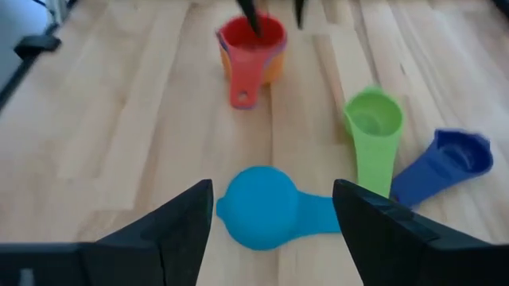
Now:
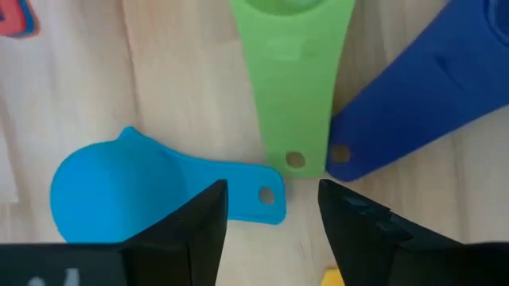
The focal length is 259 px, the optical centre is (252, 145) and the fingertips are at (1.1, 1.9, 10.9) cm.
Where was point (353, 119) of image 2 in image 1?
[400, 181]
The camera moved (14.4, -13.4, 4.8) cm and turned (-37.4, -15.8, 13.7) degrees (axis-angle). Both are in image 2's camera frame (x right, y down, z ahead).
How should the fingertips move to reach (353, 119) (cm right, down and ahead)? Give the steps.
Match in image 1: (400, 181)
Lens distortion: small
With the camera's turn undone = (400, 181) rotated by (37.4, 15.8, -13.7) degrees = (551, -90)
Disparity in y = -90 - 119 = -209 px
Pixels from centre = -90 - 145 = -235 px
Depth = (focal length · move down - pixels from centre · move ahead) / disparity = (259 · (-13.4) - (-235) · 4.8) / (-209) = (-3470.6 - (-1128)) / (-209) = -2342.6 / (-209) = 11.2 cm
Right of the camera = (x - centre x) · depth / focal length = (353 - 252) · 11.2 / 259 = 4.4 cm
Down from the camera = (y - centre y) · depth / focal length = (119 - 145) · 11.2 / 259 = -1.1 cm
From the fingertips = (right, down, depth) - fingertips = (4.4, -1.1, 11.2) - (1.1, 1.9, 10.9) = (3.3, -3.0, 0.3) cm
If I closed now, would that point be between the fingertips? no
